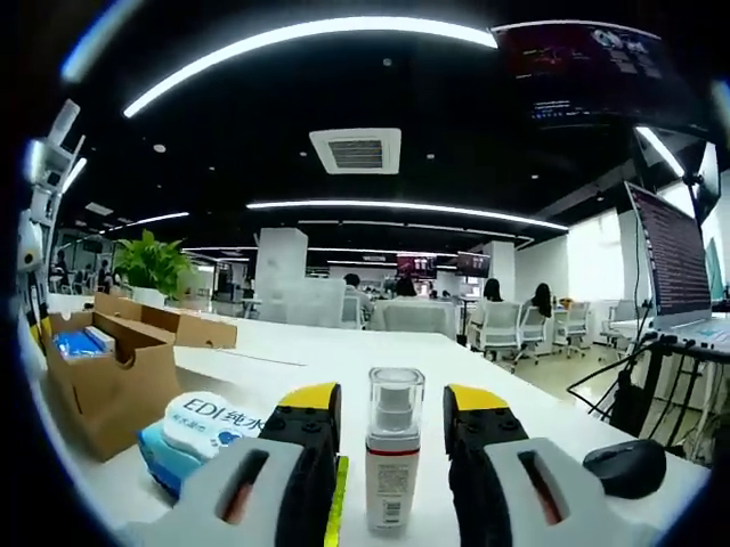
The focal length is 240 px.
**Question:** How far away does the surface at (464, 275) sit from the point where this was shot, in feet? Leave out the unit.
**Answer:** 11.6

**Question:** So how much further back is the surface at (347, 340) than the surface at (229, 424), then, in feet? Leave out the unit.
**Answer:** 2.4

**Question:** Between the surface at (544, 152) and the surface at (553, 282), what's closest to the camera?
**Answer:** surface at (544, 152)

